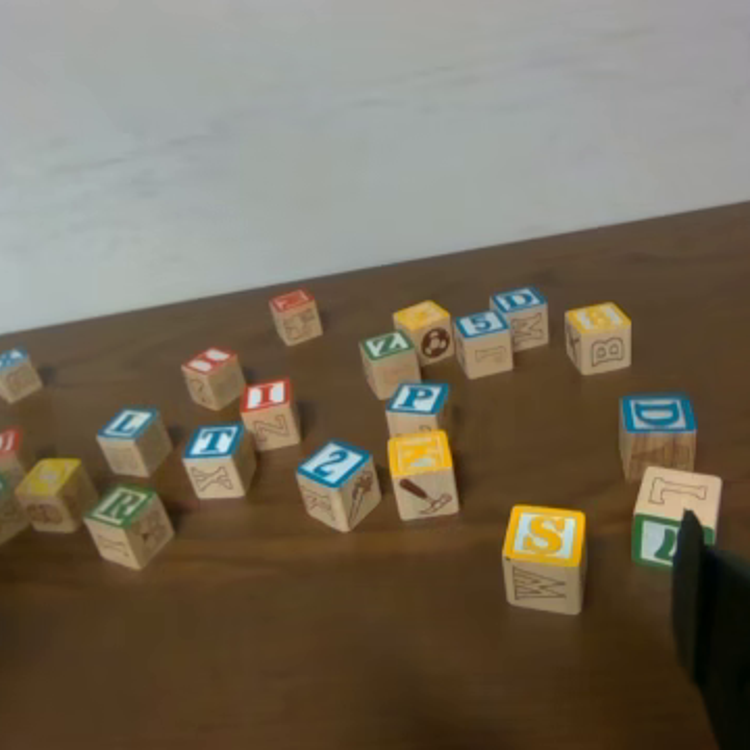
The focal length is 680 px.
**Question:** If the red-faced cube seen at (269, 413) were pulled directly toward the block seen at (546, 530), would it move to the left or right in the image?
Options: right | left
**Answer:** right

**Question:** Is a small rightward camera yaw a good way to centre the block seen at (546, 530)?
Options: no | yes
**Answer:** yes

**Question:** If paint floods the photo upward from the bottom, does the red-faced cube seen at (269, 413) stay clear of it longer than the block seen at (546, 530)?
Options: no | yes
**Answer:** yes

